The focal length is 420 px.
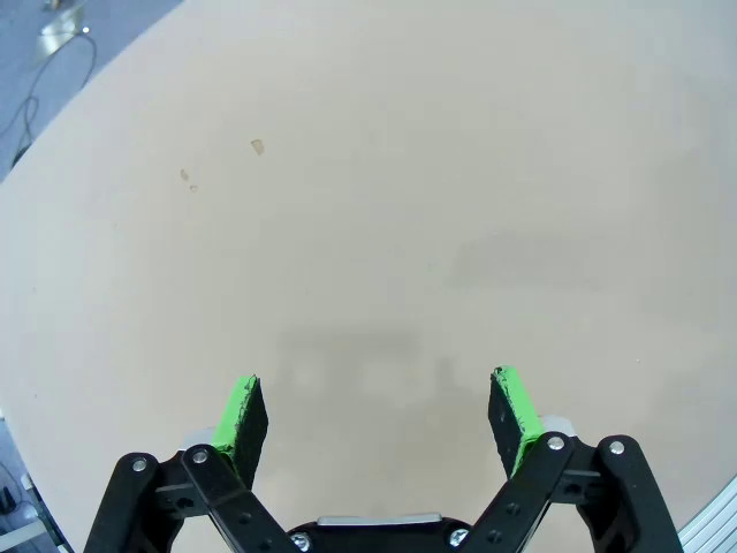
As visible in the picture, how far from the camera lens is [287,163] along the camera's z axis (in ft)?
0.867

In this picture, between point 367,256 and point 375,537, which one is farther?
point 367,256

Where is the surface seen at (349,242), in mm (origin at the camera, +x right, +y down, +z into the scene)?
(-11, -24, 254)

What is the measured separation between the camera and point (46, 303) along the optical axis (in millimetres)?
288

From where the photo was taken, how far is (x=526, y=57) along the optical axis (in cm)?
24.7

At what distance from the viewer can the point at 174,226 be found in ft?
0.894

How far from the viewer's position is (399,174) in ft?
0.831

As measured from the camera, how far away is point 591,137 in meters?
0.238

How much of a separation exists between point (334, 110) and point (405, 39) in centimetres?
7.4

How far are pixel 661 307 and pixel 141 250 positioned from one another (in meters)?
0.362

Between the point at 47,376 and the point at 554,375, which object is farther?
the point at 47,376

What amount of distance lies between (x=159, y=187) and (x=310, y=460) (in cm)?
21.9

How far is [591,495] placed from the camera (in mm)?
88

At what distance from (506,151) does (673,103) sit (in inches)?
5.83

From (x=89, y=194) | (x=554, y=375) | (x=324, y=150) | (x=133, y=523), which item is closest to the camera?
(x=133, y=523)

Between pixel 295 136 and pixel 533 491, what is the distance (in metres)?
0.250

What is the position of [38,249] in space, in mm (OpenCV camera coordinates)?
(-298, -30, 294)

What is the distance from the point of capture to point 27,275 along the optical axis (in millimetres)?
294

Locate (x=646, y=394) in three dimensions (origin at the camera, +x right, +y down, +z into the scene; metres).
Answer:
(0.179, 0.072, 0.221)

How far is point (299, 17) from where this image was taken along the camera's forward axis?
273 millimetres

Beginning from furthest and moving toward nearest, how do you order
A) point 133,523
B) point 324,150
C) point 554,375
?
point 324,150
point 554,375
point 133,523

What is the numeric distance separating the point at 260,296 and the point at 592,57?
11.33 inches

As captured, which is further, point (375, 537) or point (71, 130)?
point (71, 130)
